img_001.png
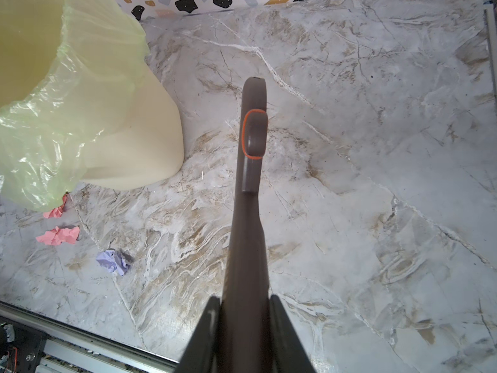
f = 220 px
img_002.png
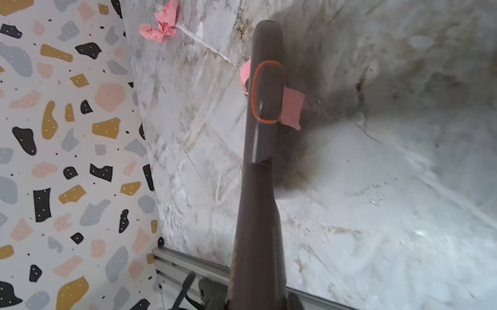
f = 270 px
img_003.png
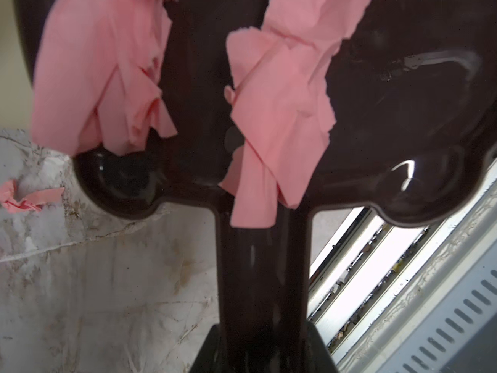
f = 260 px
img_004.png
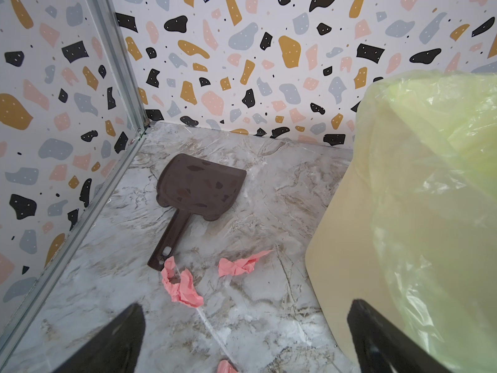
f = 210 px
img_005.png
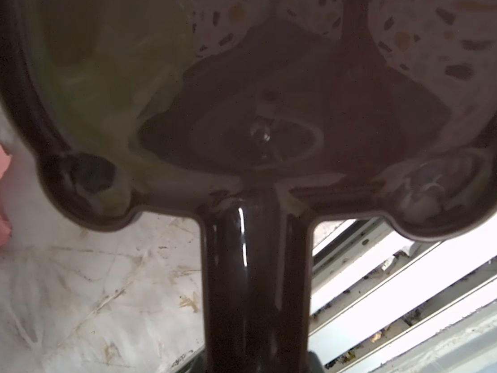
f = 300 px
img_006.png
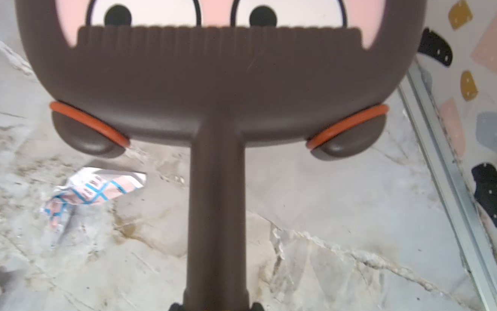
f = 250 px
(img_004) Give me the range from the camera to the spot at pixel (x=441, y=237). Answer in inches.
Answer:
4.3 inches
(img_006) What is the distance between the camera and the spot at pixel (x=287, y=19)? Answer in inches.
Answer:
3.7 inches
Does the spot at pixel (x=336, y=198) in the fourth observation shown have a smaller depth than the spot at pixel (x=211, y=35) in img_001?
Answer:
yes
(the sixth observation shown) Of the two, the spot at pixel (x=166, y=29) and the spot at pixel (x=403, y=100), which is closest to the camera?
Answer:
the spot at pixel (x=166, y=29)
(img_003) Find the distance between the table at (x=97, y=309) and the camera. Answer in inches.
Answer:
12.2 inches
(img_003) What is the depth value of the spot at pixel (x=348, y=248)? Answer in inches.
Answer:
9.3 inches
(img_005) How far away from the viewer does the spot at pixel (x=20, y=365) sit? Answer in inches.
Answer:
9.2 inches
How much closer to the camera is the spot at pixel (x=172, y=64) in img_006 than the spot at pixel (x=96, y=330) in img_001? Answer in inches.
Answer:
12.6 inches
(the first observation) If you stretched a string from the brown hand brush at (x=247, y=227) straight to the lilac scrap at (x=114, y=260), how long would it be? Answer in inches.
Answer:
16.6 inches
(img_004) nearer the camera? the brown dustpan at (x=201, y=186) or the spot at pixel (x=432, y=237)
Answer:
the spot at pixel (x=432, y=237)
